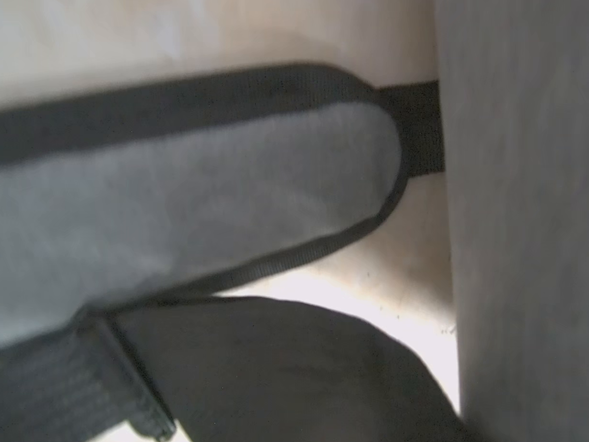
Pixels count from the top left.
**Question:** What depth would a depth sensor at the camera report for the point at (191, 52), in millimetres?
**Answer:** 89 millimeters

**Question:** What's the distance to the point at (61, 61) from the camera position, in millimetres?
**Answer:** 82 millimeters

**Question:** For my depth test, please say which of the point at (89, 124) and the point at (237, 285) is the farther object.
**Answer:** the point at (237, 285)

